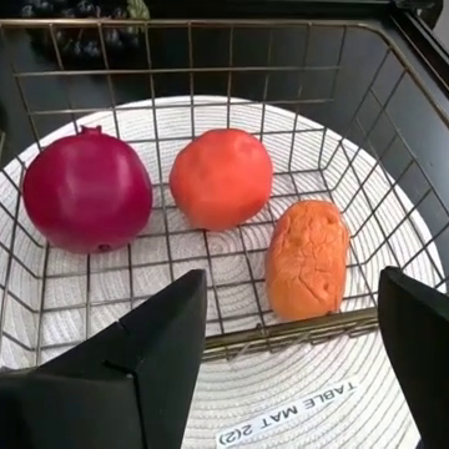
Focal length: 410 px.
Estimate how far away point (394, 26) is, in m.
0.56
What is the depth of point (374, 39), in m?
0.54
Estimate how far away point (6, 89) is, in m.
0.39
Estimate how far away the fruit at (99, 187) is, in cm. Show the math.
True size ~ 7.6 cm
Endpoints: (33, 221), (143, 166)
Size in pixels = sqrt((143 - 33)**2 + (221 - 166)**2) = 123 px
Distance from the camera = focal length * true size / size in pixels = 410 * 7.6 / 123 = 25.3 cm
